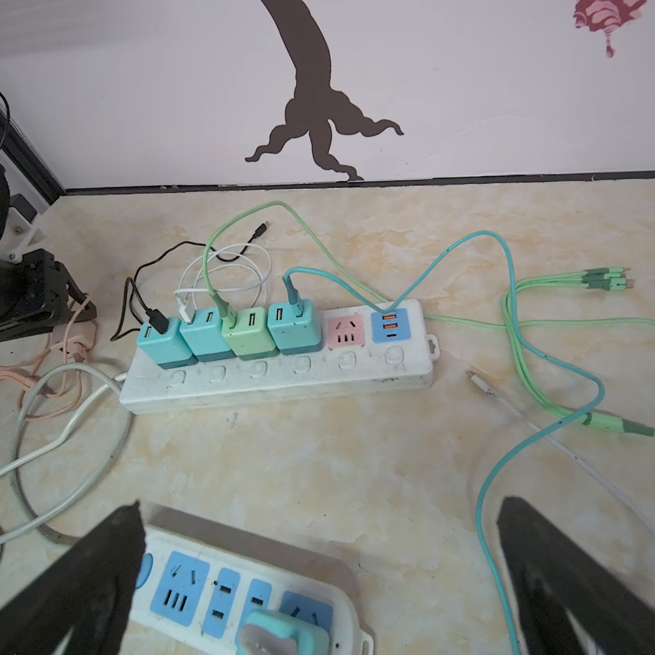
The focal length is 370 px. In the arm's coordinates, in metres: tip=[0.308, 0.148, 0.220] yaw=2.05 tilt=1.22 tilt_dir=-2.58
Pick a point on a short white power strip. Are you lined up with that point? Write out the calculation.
Short white power strip: at (252, 595)
Going straight down, the gripper lands at: (384, 611)
Offset right in the image: about -0.083 m
Offset up in the image: about 0.007 m
Image right, in the arm's axes = (cos(yaw), sin(yaw)) = (cos(2.05), sin(2.05)) = (-0.461, 0.887)
Image up, in the arm's axes = (-sin(yaw), cos(yaw)) = (-0.887, -0.461)
Move = offset right * image right + offset up * image up = -0.083 * (-0.461, 0.887) + 0.007 * (-0.887, -0.461) = (0.032, -0.077) m
Target = tip + move = (0.308, 0.148) + (0.032, -0.077) = (0.340, 0.071) m
Distance to move = sqrt(0.032^2 + (-0.077)^2) = 0.083 m
Lined up (within 0.02 m)? 0.083 >= 0.02, so no
